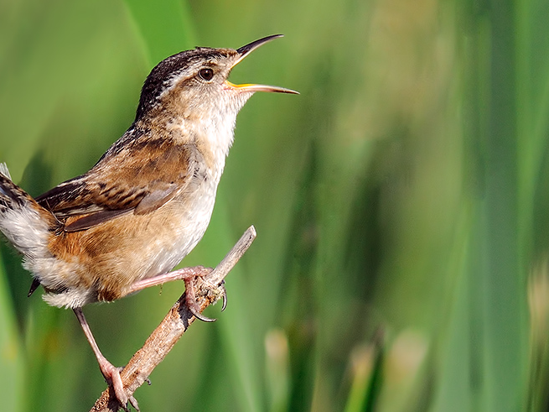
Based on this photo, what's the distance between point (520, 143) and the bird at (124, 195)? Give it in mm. 88
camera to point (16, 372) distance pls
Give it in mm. 203
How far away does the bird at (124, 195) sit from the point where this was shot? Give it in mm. 229
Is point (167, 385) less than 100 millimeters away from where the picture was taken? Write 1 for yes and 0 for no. 0
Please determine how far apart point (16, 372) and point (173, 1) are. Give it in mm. 78
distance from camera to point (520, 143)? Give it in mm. 185
